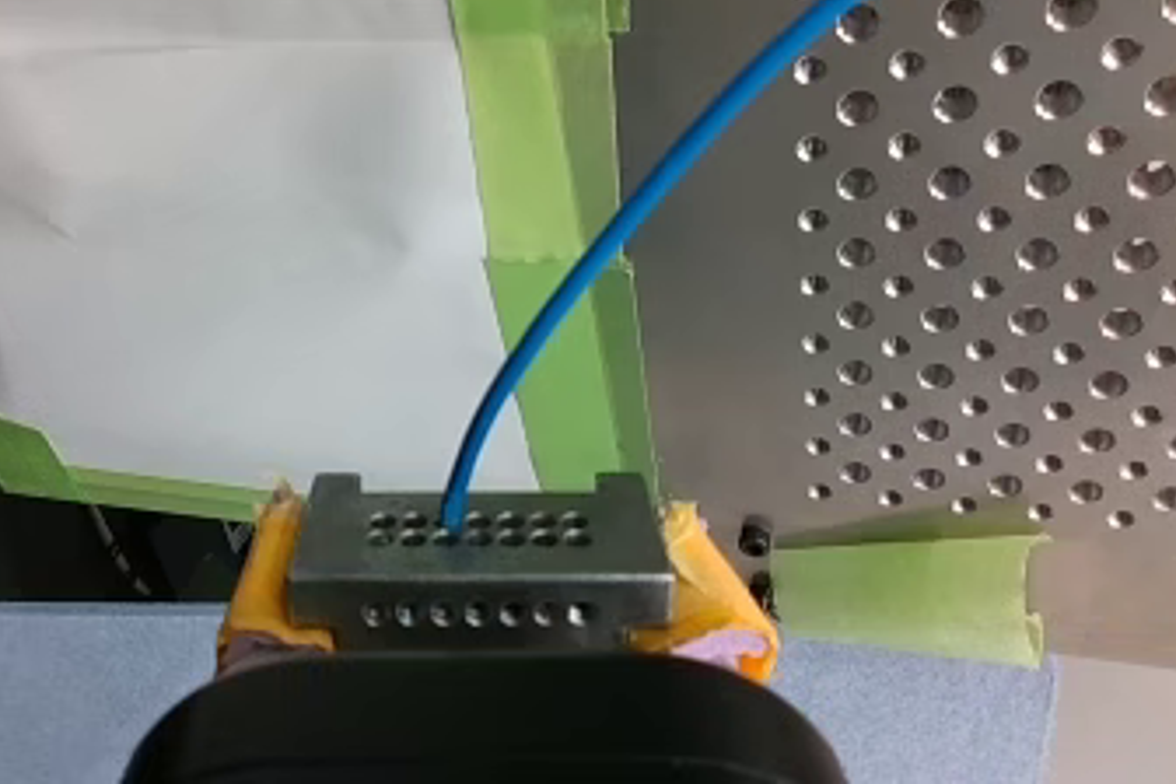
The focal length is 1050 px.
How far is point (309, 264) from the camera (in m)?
0.337
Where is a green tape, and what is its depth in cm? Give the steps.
Location: (904, 596)
Edges: (778, 602), (1023, 602)
Size in pixels = 1023 - 778 = 245 px
Actual size ≈ 7.4 cm
Distance from the camera = focal length × actual size / size in pixels = 1050 × 7.4 / 245 = 31.7 cm
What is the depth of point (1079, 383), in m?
0.270
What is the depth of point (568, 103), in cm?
26.2
